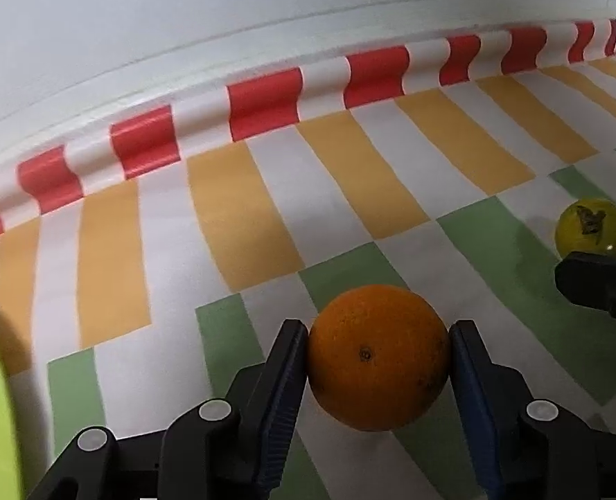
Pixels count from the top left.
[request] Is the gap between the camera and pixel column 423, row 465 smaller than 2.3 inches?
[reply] no
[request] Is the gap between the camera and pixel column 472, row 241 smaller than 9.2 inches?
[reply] yes
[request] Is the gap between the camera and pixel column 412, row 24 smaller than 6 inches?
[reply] no
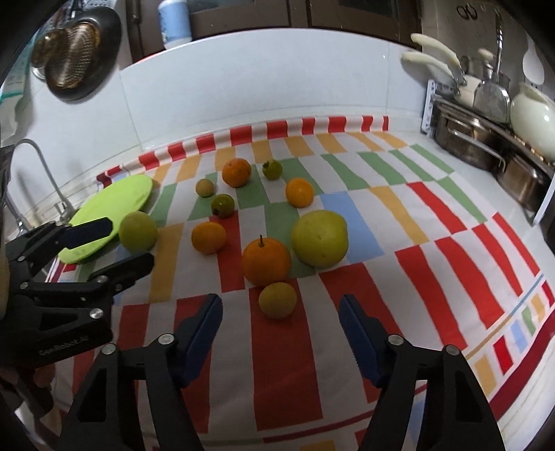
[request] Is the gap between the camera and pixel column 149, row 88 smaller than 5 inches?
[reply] no
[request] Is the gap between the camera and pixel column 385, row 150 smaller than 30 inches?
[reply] yes
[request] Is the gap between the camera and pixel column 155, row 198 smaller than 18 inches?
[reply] yes
